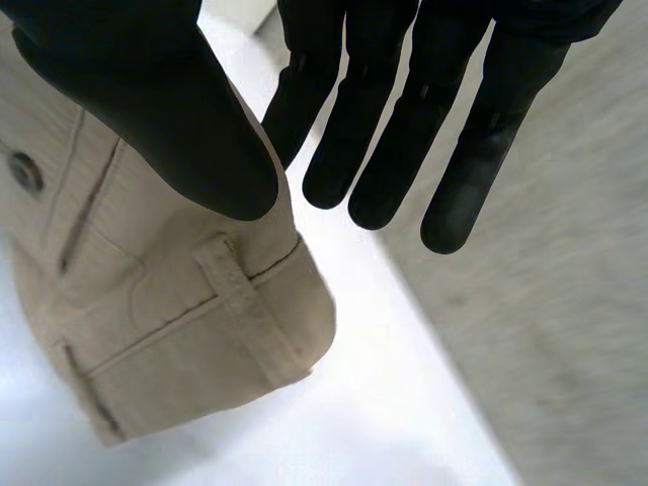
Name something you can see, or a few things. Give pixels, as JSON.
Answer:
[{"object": "waistband", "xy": [204, 335]}]

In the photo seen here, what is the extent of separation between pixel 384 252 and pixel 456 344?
208 millimetres

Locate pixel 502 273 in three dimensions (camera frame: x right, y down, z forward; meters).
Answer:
(0.297, 0.056, 0.647)

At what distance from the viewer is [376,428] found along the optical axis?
47.1 cm

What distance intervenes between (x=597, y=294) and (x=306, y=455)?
18.22 inches

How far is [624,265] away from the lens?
537mm

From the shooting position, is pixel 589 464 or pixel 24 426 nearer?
pixel 24 426

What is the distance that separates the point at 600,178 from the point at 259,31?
2.499 ft

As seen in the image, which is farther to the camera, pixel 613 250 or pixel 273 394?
pixel 613 250

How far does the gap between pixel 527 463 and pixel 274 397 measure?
0.50m

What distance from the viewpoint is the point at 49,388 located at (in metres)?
0.27

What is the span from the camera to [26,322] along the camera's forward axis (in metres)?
0.28

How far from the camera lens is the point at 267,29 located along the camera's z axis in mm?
907

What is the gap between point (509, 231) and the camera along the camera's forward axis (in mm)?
638

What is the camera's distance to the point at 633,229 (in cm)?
52.9

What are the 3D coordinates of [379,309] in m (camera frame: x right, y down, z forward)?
(0.093, 0.110, 0.631)

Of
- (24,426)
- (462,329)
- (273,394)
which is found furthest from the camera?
(462,329)

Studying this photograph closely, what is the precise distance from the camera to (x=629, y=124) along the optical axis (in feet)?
1.72
